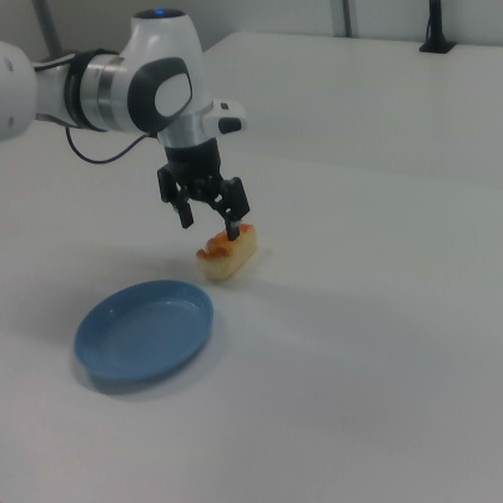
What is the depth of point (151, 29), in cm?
95.2
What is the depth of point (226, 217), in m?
1.11
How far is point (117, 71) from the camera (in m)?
0.92
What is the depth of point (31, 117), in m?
0.76
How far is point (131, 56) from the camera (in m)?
0.93
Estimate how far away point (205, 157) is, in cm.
106.8
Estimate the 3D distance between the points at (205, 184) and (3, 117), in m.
0.41
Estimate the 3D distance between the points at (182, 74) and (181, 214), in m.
0.28
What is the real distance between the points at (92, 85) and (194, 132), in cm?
15.9
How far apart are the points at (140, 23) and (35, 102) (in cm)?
24.9
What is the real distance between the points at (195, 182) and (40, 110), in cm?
25.6
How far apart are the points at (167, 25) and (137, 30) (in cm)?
3.8
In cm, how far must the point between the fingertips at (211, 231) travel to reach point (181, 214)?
5.3
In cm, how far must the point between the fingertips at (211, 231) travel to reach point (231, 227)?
5.5
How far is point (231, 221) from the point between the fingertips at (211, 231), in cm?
6.3
